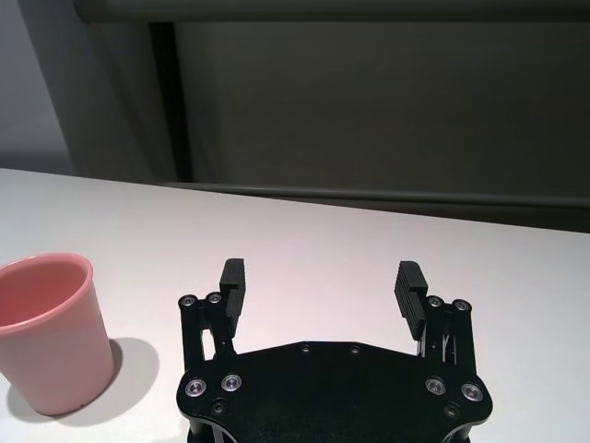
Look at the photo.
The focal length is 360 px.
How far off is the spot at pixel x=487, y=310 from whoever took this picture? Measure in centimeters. roughly 30.5 cm
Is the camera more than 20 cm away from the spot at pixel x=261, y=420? no
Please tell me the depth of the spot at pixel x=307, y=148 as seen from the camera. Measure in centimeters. roughly 92.7 cm
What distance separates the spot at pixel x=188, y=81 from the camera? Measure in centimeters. roughly 88.2 cm
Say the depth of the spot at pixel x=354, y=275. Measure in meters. roughly 0.346 m
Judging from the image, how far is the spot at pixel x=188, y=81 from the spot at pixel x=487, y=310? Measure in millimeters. roughly 832 mm
